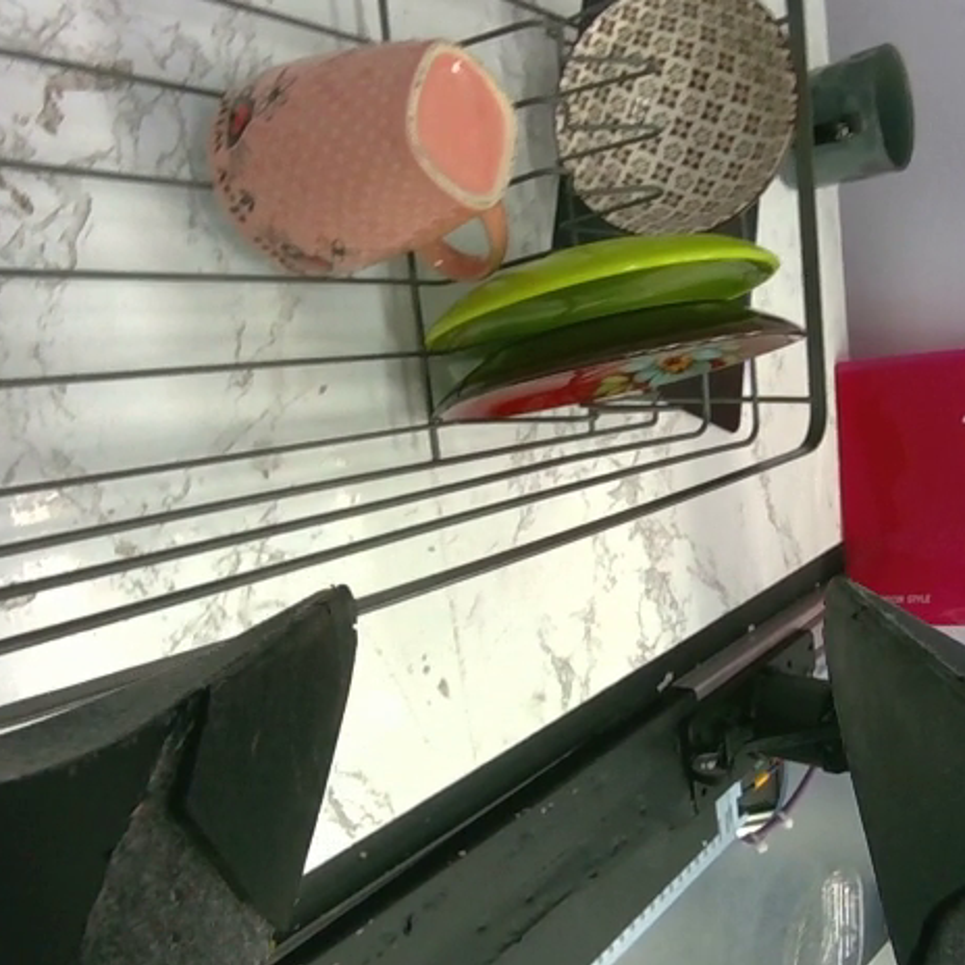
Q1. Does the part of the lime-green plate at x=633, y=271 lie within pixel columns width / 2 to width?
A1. yes

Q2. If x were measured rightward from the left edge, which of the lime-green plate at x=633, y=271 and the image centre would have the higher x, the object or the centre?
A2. the object

